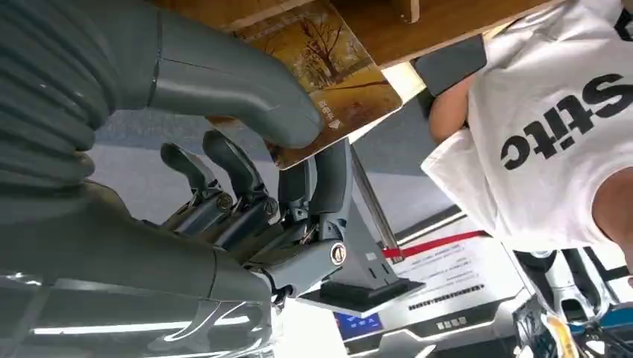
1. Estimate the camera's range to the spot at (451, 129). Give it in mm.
approximately 753 millimetres
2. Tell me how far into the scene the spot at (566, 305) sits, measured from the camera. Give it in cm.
approximately 136.7 centimetres
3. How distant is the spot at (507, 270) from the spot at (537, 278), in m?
approximately 5.710 metres
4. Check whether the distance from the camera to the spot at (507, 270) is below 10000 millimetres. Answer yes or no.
yes
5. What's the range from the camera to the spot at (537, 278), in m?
approximately 1.493 metres
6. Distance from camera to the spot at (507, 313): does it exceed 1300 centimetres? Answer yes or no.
no
